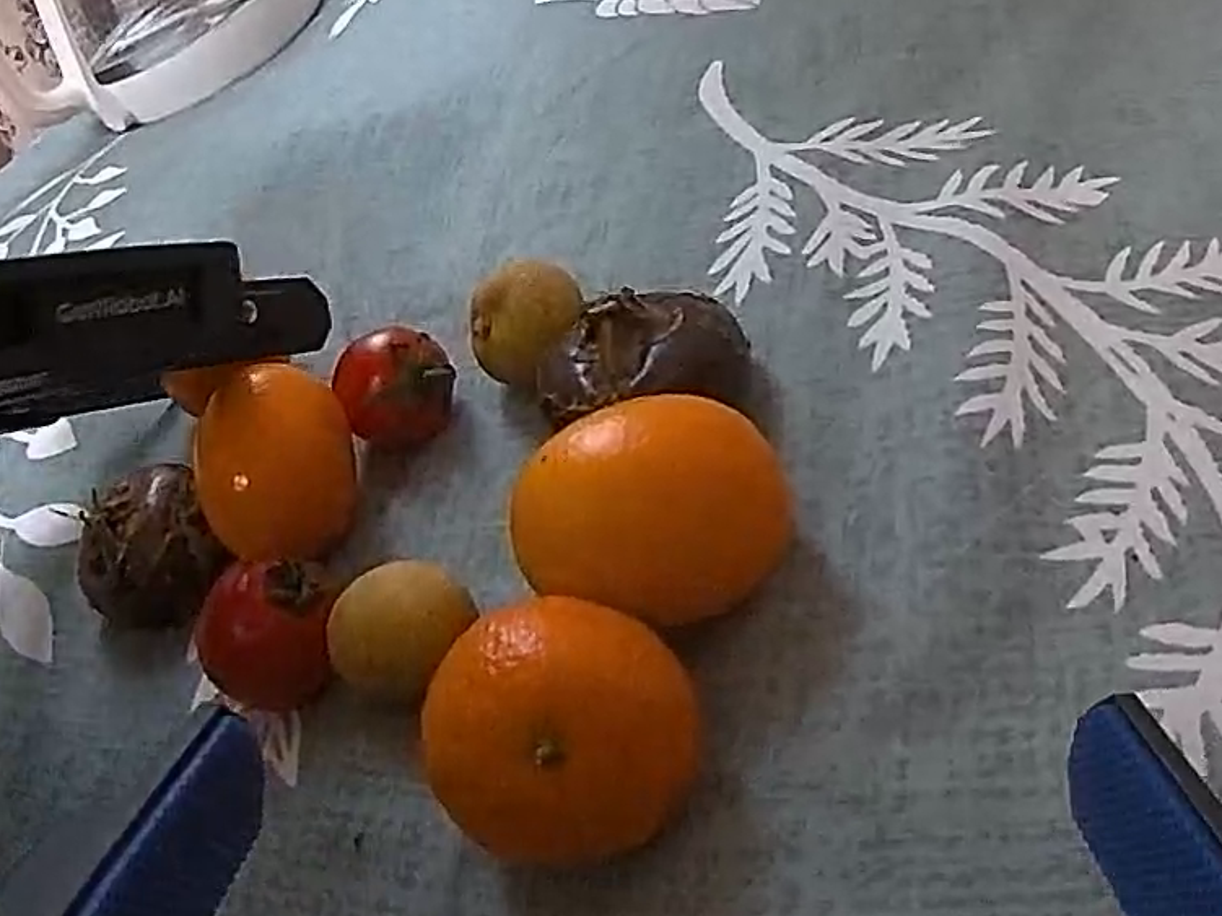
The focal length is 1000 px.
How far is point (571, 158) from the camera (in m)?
0.28
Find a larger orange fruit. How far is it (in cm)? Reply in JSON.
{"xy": [558, 726], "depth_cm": 12.5}
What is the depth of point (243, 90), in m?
0.42
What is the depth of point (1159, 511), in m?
0.15
